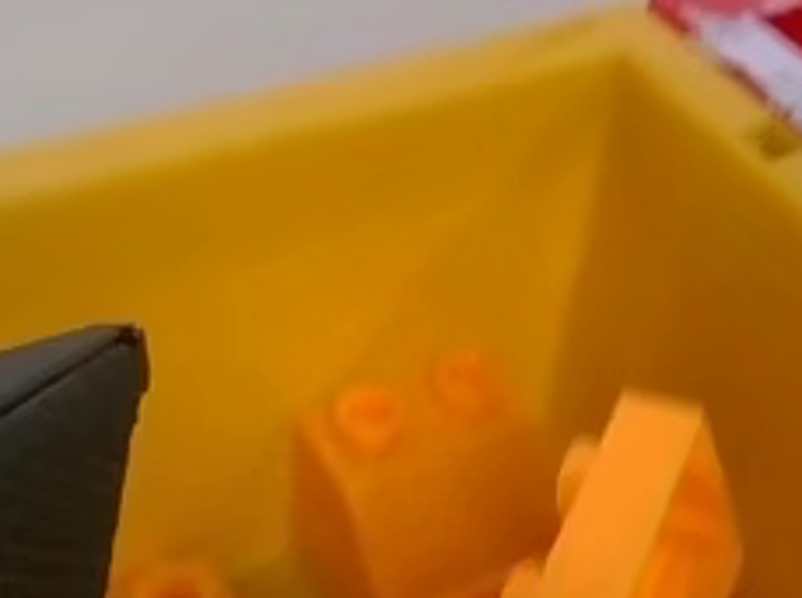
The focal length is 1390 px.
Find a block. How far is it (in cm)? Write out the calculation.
Location: (418, 480)
Edge pixels: (291, 535), (534, 434)
Size in the image = √((534 − 291)² + (535 − 434)²) = 263 px
True size ≈ 3.6 cm
Distance = focal length × true size / size in the image = 1390 × 3.6 / 263 = 19.0 cm
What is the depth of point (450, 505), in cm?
18.5
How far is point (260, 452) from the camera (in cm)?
18.4
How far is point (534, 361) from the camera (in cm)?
20.4
